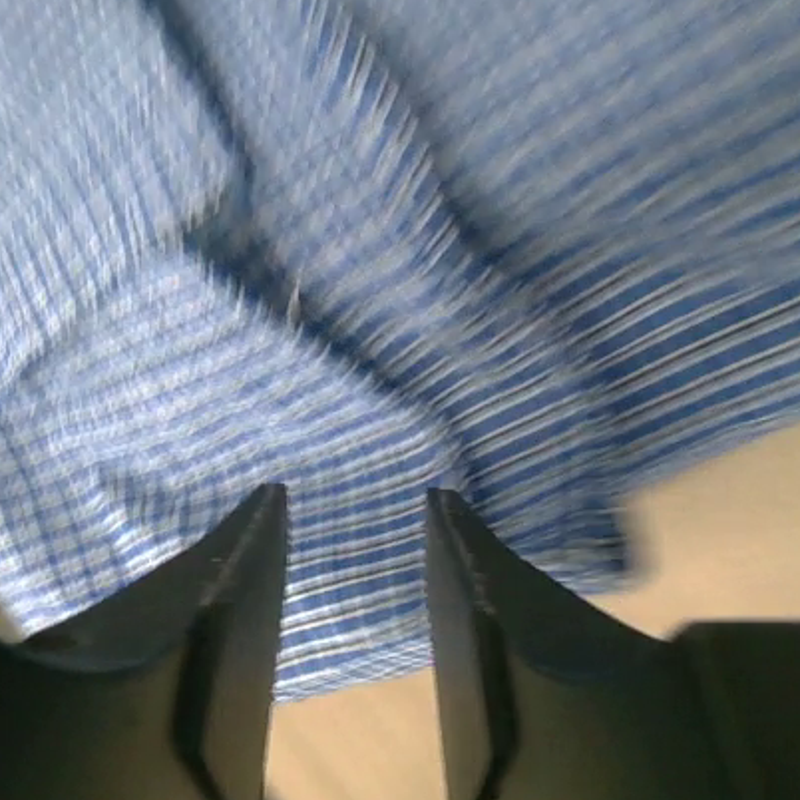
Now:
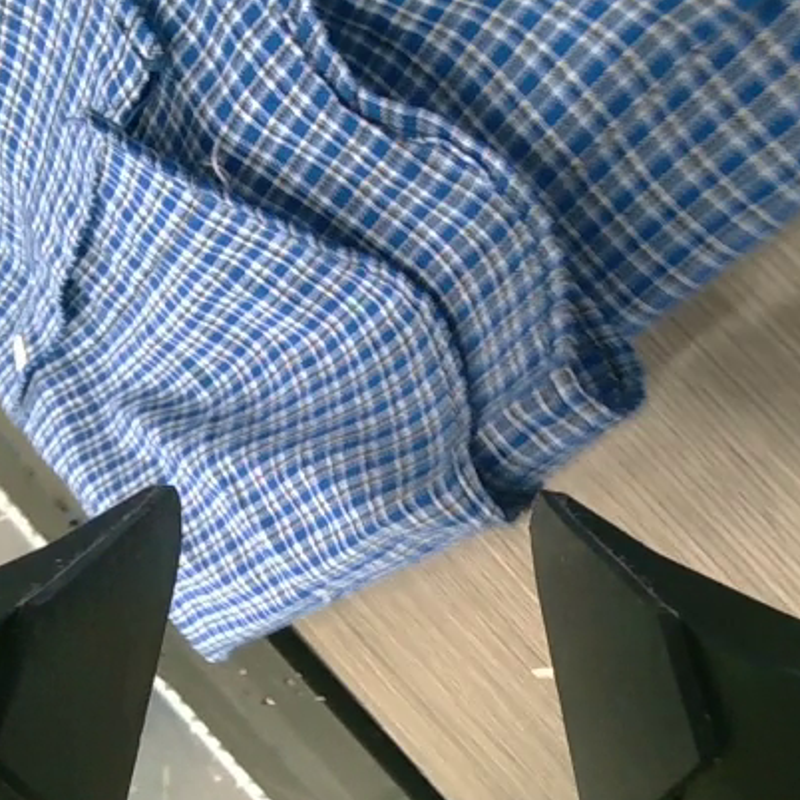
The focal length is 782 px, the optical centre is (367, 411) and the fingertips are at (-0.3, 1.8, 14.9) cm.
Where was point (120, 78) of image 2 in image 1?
[182, 187]
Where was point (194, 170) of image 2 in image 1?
[253, 295]
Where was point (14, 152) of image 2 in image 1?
out of view
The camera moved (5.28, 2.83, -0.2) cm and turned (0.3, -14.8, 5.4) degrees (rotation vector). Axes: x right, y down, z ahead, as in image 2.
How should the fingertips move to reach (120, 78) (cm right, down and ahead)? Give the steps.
Same point in image 1: (182, 187)
Lens distortion: small
Corrected for the turn = (182, 187) rotated by (-0.3, 14.8, -5.4) degrees = (368, 206)
Shift in x = 368 - 120 = 248 px
Pixels from centre = 368 - 367 = 1 px
Depth = (focal length * move right - pixels from centre * move ahead) / shift = (782 * 5.28 - 1 * (-0.2)) / 248 = (4128.96 - (-0.2)) / 248 = 4129.16 / 248 = 16.6 cm
Right of the camera = (x - centre x) * depth / focal length = (120 - 367) * 16.6 / 782 = -5.2 cm
Down from the camera = (y - centre y) * depth / focal length = (78 - 411) * 16.6 / 782 = -7.1 cm
From the fingertips = (right, down, depth) - fingertips = (-5.2, -7.1, 16.6) - (-0.3, 1.8, 14.9) = (-4.9, -8.9, 1.7) cm
Between the fingers? no
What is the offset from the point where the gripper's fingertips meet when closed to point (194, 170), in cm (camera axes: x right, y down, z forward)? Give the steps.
Same point in image 1: (253, 295)
Lens distortion: small
Corrected for the turn = (253, 295) rotated by (-0.3, 14.8, -5.4) degrees = (446, 302)
Shift in x = 446 - 194 = 252 px
Pixels from centre = 446 - 367 = 79 px
Depth = (focal length * move right - pixels from centre * move ahead) / shift = (782 * 5.28 - 79 * (-0.2)) / 252 = (4128.96 - (-15.8)) / 252 = 4144.76 / 252 = 16.4 cm
Right of the camera = (x - centre x) * depth / focal length = (194 - 367) * 16.4 / 782 = -3.6 cm
Down from the camera = (y - centre y) * depth / focal length = (170 - 411) * 16.4 / 782 = -5.1 cm
From the fingertips = (right, down, depth) - fingertips = (-3.6, -5.1, 16.4) - (-0.3, 1.8, 14.9) = (-3.3, -6.9, 1.5) cm
Between the fingers? no
